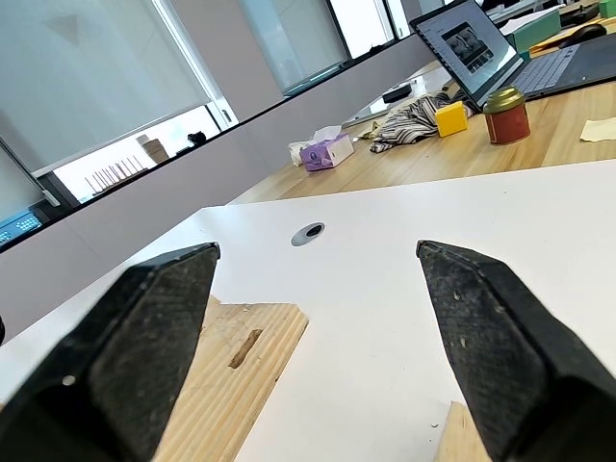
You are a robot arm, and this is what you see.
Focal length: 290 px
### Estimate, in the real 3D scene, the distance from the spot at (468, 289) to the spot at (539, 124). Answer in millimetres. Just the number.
505

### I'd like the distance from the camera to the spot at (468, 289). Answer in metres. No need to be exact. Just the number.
0.07

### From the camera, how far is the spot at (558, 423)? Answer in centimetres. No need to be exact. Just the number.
5

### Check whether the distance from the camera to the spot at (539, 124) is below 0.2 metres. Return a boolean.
False

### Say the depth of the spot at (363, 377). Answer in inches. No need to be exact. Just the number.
8

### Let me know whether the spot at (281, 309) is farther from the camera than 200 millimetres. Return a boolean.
True

